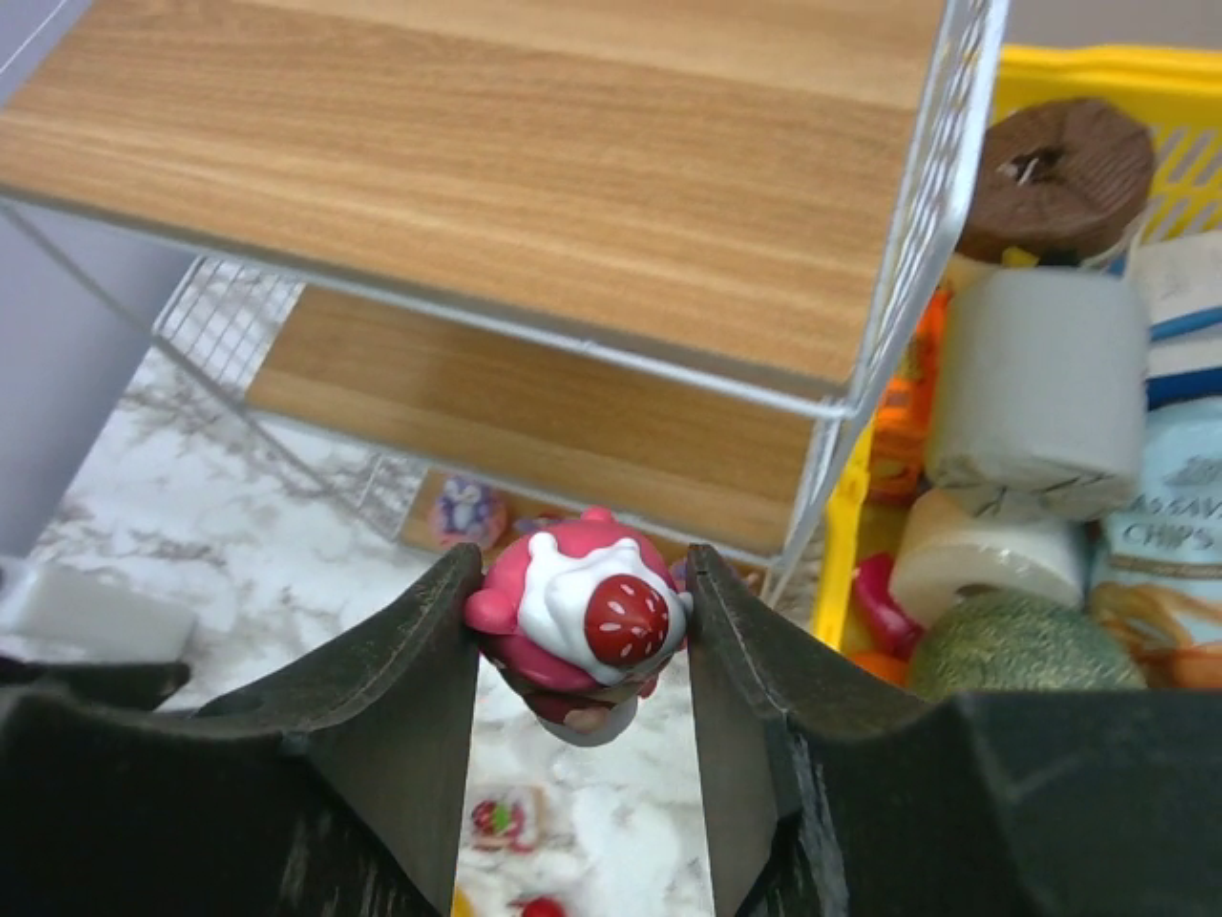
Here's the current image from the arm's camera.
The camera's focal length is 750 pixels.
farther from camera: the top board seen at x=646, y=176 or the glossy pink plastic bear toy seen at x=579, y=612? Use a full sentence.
For the top board seen at x=646, y=176 versus the glossy pink plastic bear toy seen at x=579, y=612, the deeper object is the top board.
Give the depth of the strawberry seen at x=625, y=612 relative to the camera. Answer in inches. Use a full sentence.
The strawberry seen at x=625, y=612 is at a depth of 4.8 inches.
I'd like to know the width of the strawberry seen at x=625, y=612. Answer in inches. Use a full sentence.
Edge to edge, the strawberry seen at x=625, y=612 spans 0.5 inches.
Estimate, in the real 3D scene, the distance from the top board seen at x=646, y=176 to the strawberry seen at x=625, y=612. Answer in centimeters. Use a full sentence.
The strawberry seen at x=625, y=612 lies at a distance from the top board seen at x=646, y=176 of about 14.0 centimeters.
